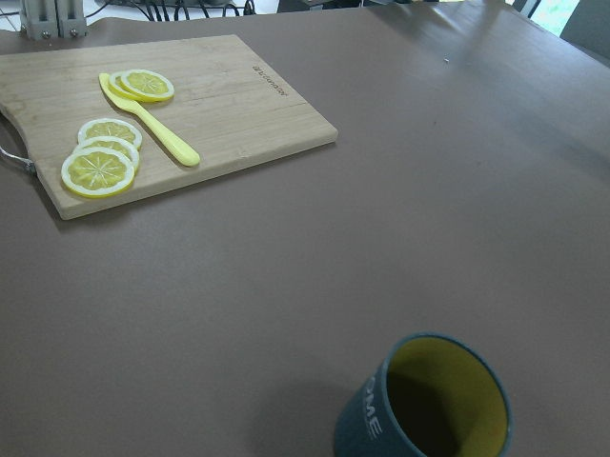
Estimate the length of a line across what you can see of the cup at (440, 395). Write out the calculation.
Physical span: about 8.0 cm
Endpoints: (355, 395), (505, 395)
Span in the image = 505 - 355 = 150 px
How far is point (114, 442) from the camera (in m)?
0.26
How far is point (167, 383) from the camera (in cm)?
28.6
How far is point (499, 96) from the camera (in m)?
0.65
